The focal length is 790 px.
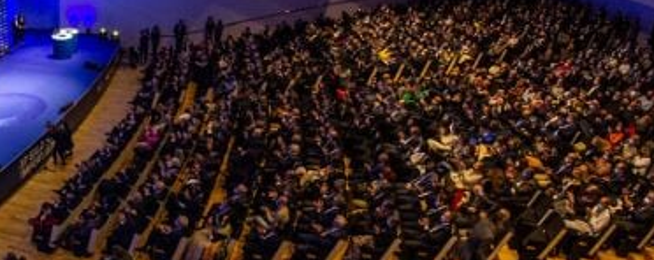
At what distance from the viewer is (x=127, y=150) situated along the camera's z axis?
14.2 meters

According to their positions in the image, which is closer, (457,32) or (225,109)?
(225,109)

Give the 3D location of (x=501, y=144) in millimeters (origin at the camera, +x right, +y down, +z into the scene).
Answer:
(2822, 259, 13400)

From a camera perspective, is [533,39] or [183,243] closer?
[183,243]

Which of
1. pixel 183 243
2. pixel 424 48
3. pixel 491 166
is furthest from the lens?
pixel 424 48

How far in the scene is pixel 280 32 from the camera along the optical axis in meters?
22.2

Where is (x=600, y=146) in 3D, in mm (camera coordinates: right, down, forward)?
(4396, 291, 13494)

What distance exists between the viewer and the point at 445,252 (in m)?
10.5

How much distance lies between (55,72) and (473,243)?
520 inches

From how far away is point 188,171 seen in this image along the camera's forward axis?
42.1 feet

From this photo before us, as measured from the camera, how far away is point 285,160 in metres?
12.4

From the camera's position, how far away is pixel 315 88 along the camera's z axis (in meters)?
16.8

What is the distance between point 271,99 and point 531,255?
702 cm

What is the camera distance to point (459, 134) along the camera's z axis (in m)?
13.9

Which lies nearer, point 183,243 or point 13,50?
point 183,243

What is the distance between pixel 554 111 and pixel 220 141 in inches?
241

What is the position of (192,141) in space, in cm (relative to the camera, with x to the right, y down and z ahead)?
(-236, 20, 1374)

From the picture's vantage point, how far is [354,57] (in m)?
18.7

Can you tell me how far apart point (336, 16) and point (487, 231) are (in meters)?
16.3

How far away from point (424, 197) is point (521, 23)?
10578mm

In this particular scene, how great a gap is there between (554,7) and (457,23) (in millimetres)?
3020

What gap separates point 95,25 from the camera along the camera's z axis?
2461cm

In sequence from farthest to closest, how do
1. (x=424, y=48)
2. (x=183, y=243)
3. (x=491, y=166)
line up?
(x=424, y=48) > (x=491, y=166) > (x=183, y=243)
